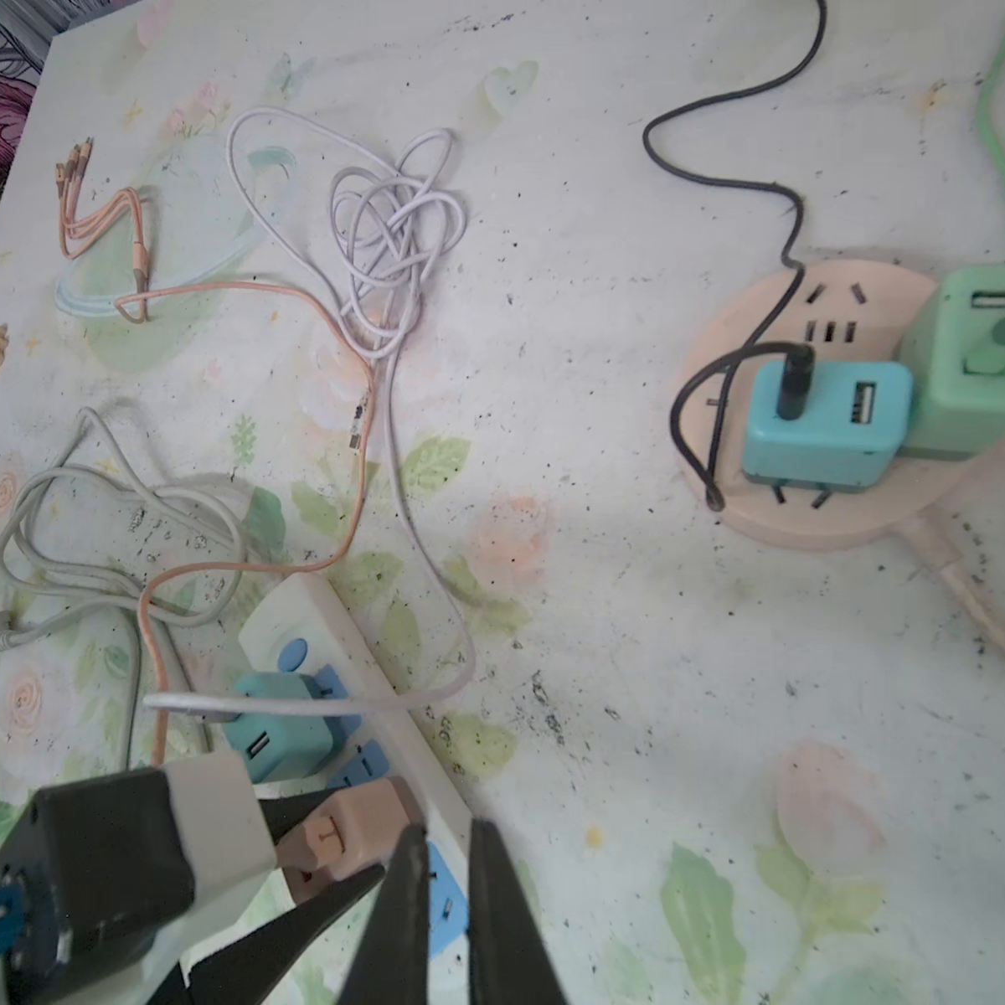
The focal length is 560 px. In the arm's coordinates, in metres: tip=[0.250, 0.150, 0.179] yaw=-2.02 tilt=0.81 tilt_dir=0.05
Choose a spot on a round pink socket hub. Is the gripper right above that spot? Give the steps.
Round pink socket hub: at (814, 522)
Where the gripper would land: (616, 740)
Offset right in the image: about 0.080 m
Offset up in the image: about 0.076 m
Image right, in the arm's axes = (cos(yaw), sin(yaw)) = (cos(-2.02), sin(-2.02)) = (-0.434, -0.901)
Image up, in the arm's axes = (-sin(yaw), cos(yaw)) = (0.901, -0.434)
Move = offset right * image right + offset up * image up = 0.080 * (-0.434, -0.901) + 0.076 * (0.901, -0.434) = (0.034, -0.105) m
Target = tip + move = (0.250, 0.150) + (0.034, -0.105) = (0.284, 0.045) m
Length of the move = sqrt(0.034^2 + (-0.105)^2) = 0.110 m
Lined up (within 0.02 m)? 0.110 >= 0.02, so no
